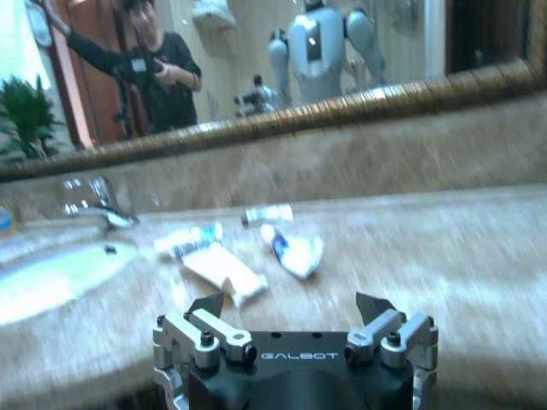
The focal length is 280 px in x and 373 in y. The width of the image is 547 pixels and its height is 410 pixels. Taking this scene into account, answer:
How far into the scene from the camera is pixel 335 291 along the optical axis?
0.375 m

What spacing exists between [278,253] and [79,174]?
0.825 m

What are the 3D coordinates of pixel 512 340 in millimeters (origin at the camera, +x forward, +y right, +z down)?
(264, 225, 92)

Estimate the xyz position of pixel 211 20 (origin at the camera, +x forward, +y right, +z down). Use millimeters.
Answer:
(2580, -609, -1337)

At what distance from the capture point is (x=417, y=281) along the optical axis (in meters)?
0.364

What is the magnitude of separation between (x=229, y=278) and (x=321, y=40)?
119.4 centimetres

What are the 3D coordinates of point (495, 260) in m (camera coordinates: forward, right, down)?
(0.372, 0.294, 0.049)

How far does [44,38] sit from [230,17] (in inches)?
60.27

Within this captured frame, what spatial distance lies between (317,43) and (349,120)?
33.99 inches

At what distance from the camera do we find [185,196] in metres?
0.803

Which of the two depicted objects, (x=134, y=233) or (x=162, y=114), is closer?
(x=134, y=233)

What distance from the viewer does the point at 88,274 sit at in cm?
57.6

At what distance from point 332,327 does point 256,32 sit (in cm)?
291.6

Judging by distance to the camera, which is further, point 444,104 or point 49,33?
point 49,33

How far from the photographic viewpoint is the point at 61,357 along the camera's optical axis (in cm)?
35.4

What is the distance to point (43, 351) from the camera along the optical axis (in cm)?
37.1

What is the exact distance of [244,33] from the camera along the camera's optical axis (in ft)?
9.404

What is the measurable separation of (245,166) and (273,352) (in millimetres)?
614

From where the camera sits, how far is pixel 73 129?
168.5cm

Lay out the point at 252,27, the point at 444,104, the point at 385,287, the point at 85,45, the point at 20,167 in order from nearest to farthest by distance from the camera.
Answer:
the point at 385,287
the point at 444,104
the point at 20,167
the point at 85,45
the point at 252,27

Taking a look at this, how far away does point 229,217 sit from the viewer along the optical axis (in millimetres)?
711

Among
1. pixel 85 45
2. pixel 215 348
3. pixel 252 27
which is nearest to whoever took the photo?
pixel 215 348

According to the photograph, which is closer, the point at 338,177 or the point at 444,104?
the point at 444,104
